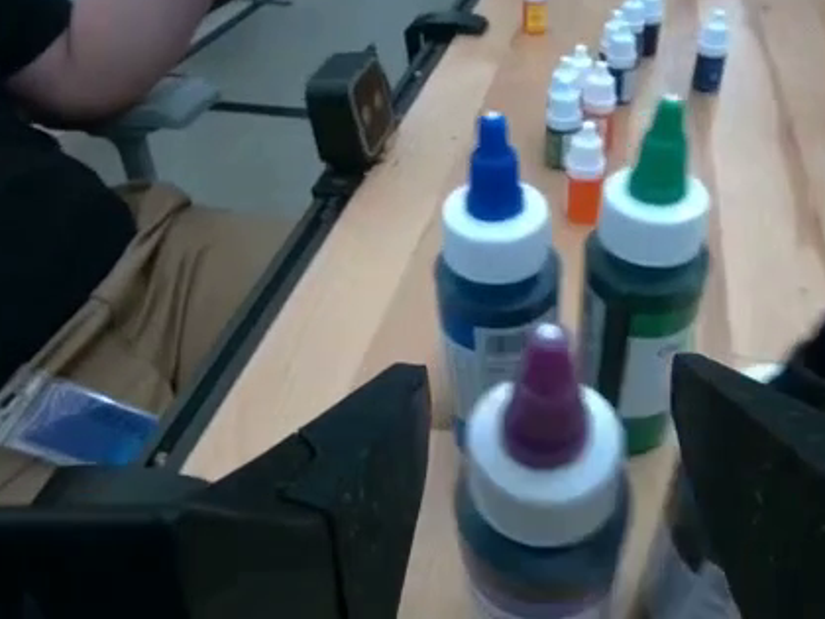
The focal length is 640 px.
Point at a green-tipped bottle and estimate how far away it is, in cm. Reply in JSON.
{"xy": [649, 242], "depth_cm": 16.1}
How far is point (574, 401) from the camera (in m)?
0.101
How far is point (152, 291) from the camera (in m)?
0.616
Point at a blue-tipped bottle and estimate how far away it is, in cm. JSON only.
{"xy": [495, 268], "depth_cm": 15.9}
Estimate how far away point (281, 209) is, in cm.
168.0
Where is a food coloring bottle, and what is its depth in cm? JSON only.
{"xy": [543, 482], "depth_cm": 10.5}
